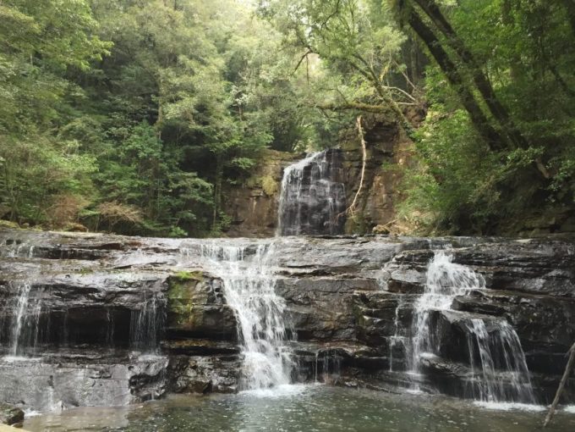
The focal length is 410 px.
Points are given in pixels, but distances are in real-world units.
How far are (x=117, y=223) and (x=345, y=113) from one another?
12.3 m

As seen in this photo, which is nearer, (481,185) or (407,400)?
(407,400)

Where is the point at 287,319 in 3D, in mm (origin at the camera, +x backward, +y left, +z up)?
(-8961, -9, -2266)

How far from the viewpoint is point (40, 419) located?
5.75 m

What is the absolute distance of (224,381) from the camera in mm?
7504

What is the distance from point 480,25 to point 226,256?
28.7 feet

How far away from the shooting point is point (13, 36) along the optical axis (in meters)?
11.7

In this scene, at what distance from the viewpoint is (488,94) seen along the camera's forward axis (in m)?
10.1

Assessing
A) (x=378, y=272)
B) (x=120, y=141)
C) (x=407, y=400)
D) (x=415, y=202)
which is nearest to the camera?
(x=407, y=400)

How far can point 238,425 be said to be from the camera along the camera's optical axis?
556cm

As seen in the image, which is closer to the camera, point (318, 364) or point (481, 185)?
point (318, 364)

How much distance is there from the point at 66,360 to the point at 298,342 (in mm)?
4442

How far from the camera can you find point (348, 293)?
935 centimetres

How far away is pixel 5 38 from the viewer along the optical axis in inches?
457

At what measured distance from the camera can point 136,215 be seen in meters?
17.7

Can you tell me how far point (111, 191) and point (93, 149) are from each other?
6.53 feet

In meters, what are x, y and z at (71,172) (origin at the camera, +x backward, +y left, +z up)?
(-14.49, 7.64, 1.54)

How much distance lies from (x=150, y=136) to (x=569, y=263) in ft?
57.0

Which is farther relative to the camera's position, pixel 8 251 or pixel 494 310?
pixel 8 251

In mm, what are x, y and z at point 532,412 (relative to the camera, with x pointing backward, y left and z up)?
(-6438, -3847, -3076)

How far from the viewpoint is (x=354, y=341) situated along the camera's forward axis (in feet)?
28.3

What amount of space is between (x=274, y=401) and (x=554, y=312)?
5.34m

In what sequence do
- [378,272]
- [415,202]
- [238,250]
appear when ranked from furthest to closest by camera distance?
[415,202] > [238,250] > [378,272]
